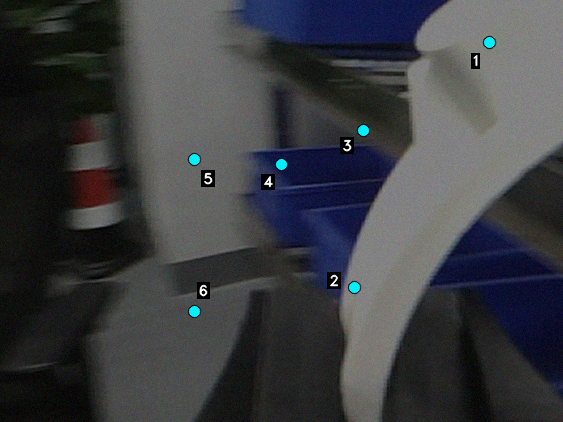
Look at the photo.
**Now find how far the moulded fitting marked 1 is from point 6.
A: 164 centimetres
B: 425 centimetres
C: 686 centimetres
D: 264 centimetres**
D

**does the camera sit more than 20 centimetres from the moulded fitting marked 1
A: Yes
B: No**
B

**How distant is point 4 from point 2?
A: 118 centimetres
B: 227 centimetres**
B

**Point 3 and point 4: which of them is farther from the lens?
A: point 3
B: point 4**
B

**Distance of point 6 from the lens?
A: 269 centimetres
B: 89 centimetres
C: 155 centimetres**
A

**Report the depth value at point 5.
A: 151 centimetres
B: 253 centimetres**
B

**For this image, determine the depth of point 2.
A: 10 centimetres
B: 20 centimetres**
A

